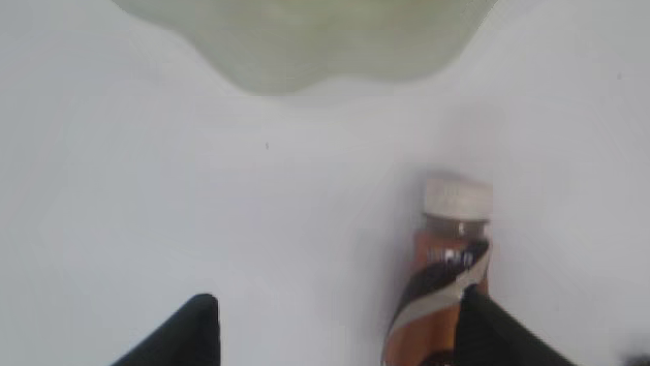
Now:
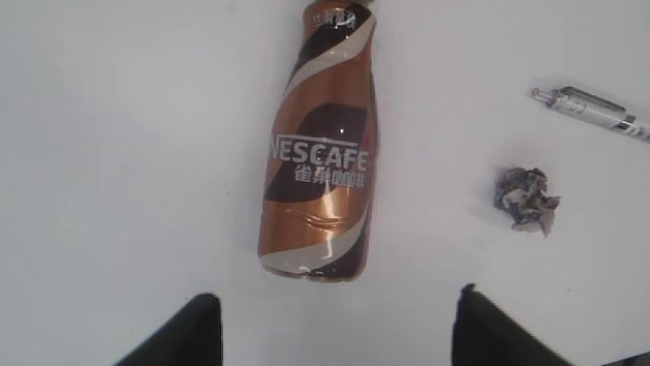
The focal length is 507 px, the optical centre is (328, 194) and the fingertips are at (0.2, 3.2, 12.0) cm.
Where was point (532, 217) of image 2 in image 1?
out of view
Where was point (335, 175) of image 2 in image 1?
out of view
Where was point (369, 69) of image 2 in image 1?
[487, 293]
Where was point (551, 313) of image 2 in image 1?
out of view
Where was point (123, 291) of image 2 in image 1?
out of view
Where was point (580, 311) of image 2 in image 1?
out of view
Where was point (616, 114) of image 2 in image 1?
out of view
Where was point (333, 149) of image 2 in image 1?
out of view
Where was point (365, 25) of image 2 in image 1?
[481, 261]
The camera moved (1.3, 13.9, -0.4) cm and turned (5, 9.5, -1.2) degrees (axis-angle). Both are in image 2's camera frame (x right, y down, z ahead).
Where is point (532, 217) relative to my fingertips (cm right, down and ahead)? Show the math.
In image 1: out of view, so can't triangulate
Estimated depth ≈ 28.4 cm
Right of the camera = (x - centre x) * depth / focal length = (532 - 328) * 28.4 / 507 = 11.4 cm
Down from the camera = (y - centre y) * depth / focal length = (217 - 194) * 28.4 / 507 = 1.3 cm
Offset = (right, down, depth) - fingertips = (11.4, 1.3, 28.4) - (0.2, 3.2, 12.0) = (11.2, -1.9, 16.4) cm
Would the fingertips close on that exact spot? no
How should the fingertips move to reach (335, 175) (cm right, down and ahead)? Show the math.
In image 1: out of view, so can't triangulate
Estimated depth ≈ 24.1 cm
Right of the camera = (x - centre x) * depth / focal length = (335 - 328) * 24.1 / 507 = 0.3 cm
Down from the camera = (y - centre y) * depth / focal length = (175 - 194) * 24.1 / 507 = -0.9 cm
Offset = (right, down, depth) - fingertips = (0.3, -0.9, 24.1) - (0.2, 3.2, 12.0) = (0.1, -4.1, 12.1) cm
Would the fingertips close on that exact spot? no
